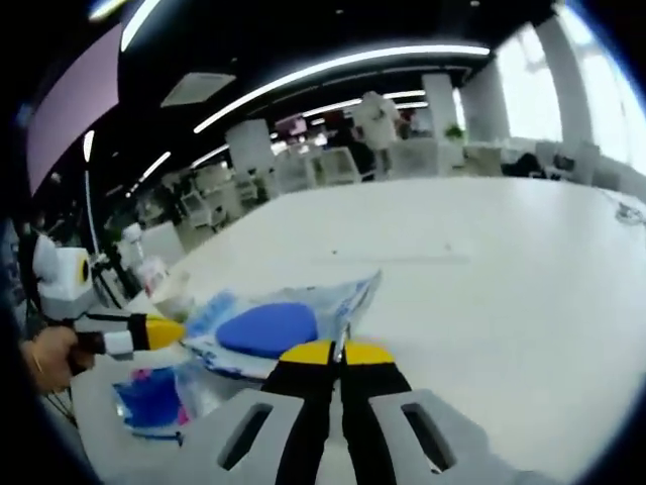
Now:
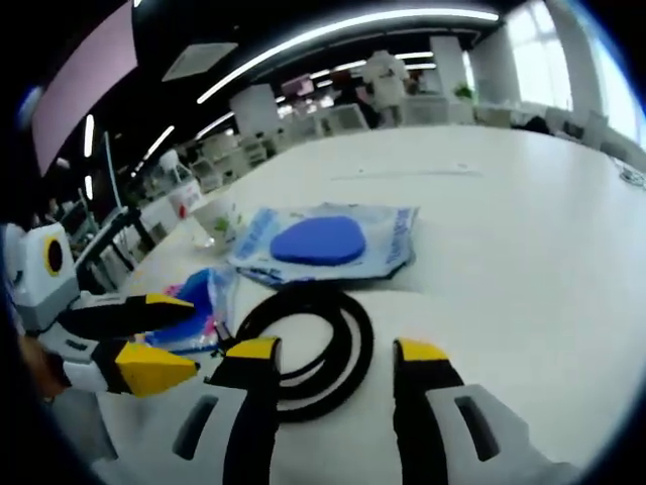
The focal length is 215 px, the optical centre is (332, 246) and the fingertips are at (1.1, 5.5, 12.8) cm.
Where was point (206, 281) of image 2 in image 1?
[172, 379]
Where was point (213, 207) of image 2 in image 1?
[173, 304]
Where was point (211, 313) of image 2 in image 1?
[181, 407]
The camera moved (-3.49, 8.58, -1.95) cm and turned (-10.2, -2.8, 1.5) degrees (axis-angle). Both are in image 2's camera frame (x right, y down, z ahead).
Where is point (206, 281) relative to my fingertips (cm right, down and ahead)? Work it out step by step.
In image 1: (172, 379)
Lens distortion: too large to triangulate
Estimated depth ≈ 17.7 cm
Right of the camera ≈ -12.0 cm
Down from the camera ≈ 3.3 cm
Offset = (right, down, depth) − fingertips = (-12.0, 3.3, 17.7) − (1.1, 5.5, 12.8) = (-13.1, -2.2, 4.9) cm
Would closing now pinch that exact spot? no
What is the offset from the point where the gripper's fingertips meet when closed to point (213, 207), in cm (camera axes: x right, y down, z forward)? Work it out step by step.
In image 1: (173, 304)
Lens distortion: too large to triangulate
Estimated depth ≈ 24.4 cm
Right of the camera ≈ -15.4 cm
Down from the camera ≈ -5.0 cm
Offset = (right, down, depth) − fingertips = (-15.4, -5.0, 24.4) − (1.1, 5.5, 12.8) = (-16.5, -10.5, 11.6) cm
Would closing now pinch that exact spot? no
